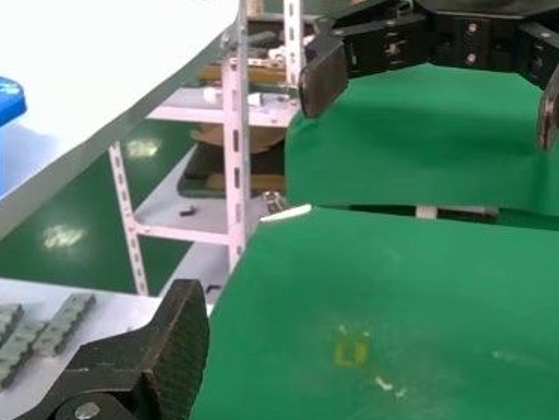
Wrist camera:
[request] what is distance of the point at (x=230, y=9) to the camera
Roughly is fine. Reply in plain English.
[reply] The point at (x=230, y=9) sits about 71 cm away.
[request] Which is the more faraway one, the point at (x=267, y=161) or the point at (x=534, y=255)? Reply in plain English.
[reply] Looks like the point at (x=267, y=161).
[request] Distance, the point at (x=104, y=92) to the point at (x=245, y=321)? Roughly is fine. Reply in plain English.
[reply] I'd say 30 cm.
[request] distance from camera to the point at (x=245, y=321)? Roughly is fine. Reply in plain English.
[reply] That's 73 cm.
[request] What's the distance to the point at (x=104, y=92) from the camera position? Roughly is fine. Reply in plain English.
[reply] About 54 cm.
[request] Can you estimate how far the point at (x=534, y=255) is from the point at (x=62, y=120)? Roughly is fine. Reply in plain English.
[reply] Straight line: 60 cm.
